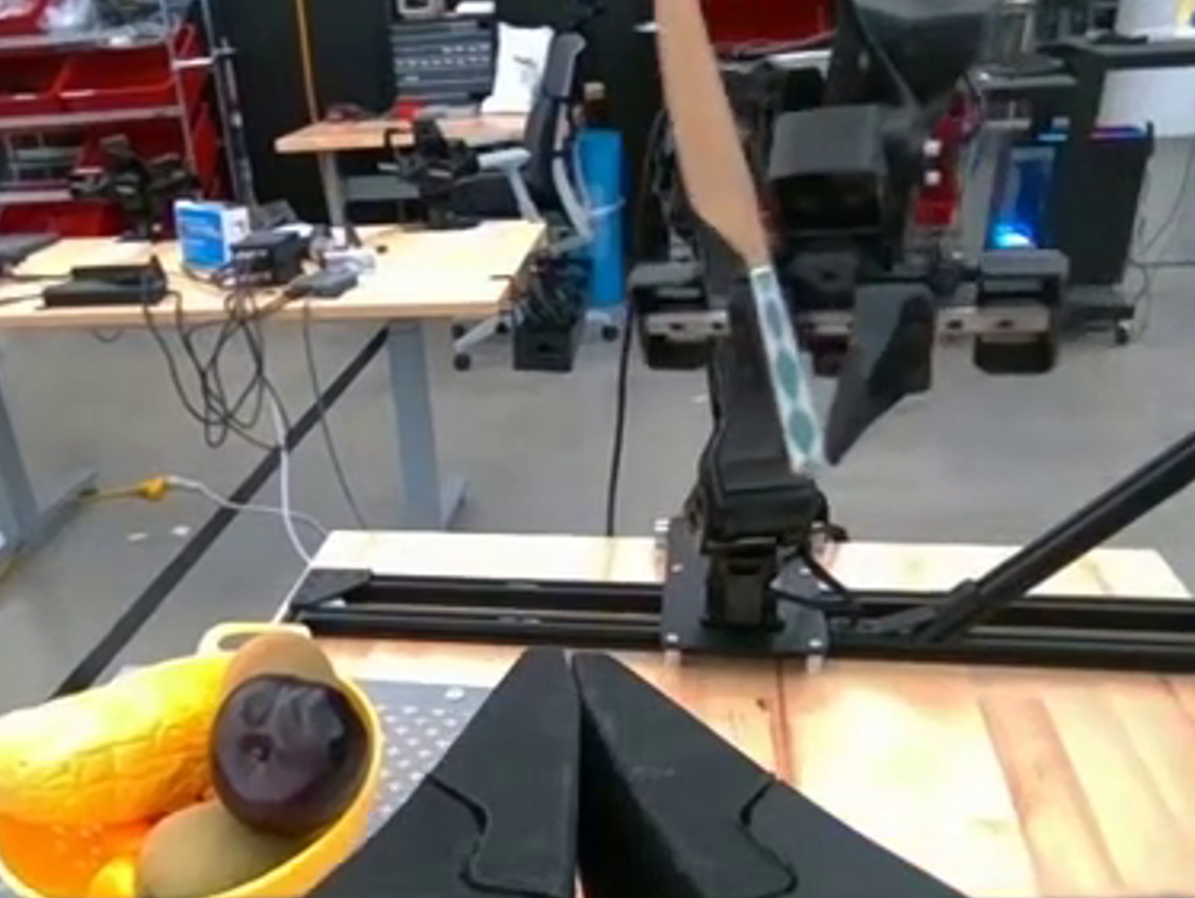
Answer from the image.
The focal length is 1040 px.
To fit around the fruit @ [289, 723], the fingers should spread 5.5cm.
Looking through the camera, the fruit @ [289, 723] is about 36.1cm away.
